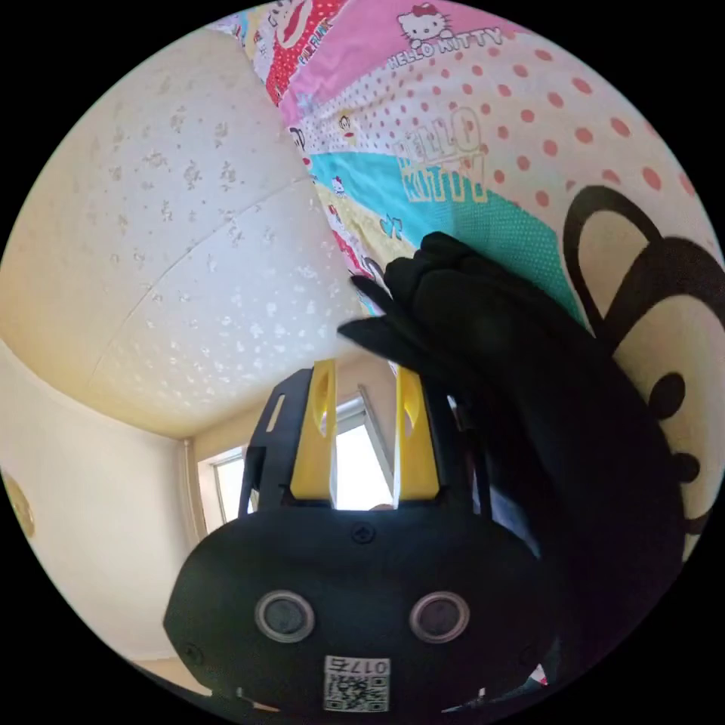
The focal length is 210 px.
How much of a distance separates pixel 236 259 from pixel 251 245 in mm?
88

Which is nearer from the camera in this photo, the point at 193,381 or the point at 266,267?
the point at 266,267

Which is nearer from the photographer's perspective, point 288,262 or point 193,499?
point 288,262

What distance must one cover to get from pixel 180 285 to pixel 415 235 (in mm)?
990

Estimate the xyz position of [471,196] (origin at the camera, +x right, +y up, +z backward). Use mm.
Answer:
(79, 124, -106)

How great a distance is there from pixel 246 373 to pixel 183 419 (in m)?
0.940

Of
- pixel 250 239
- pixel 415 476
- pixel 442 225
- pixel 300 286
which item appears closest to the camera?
pixel 415 476

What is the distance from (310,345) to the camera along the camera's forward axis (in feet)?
4.440

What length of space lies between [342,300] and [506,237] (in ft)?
3.572

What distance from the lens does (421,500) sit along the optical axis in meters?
0.059

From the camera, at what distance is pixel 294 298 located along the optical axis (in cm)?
100.4

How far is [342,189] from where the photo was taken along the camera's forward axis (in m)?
0.357

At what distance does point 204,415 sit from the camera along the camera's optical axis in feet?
5.184

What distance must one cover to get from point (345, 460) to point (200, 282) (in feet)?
5.020

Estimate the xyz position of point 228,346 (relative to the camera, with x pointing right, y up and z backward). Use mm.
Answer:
(-772, 148, -1085)

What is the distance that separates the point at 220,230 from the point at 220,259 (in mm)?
127

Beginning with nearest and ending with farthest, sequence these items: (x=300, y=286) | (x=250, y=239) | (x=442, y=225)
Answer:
(x=442, y=225), (x=250, y=239), (x=300, y=286)

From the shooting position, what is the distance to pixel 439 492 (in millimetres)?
60

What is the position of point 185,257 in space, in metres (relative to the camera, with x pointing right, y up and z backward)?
(-0.702, 0.458, -0.593)

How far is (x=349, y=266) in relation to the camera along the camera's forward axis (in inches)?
32.72

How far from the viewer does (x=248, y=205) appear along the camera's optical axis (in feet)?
1.835

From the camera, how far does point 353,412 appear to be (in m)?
1.700

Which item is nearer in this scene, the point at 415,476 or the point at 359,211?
the point at 415,476
